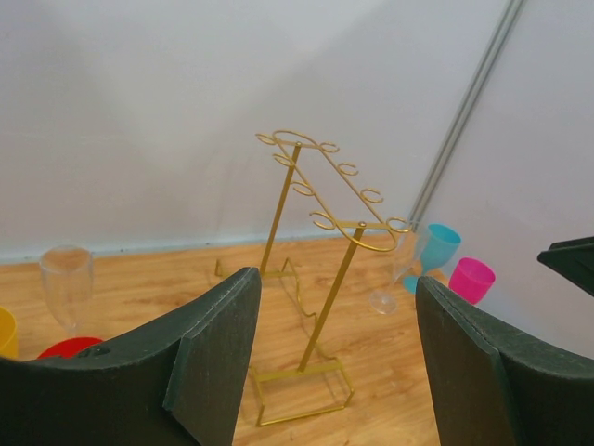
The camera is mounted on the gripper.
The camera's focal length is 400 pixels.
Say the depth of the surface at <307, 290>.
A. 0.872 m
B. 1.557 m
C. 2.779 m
A
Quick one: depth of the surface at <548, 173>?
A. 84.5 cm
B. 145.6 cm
A
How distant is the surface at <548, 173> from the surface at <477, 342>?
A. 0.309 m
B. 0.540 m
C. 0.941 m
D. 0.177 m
C
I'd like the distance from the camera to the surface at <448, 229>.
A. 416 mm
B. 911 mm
B
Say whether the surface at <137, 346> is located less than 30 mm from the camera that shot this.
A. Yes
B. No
B
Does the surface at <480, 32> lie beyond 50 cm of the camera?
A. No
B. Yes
B
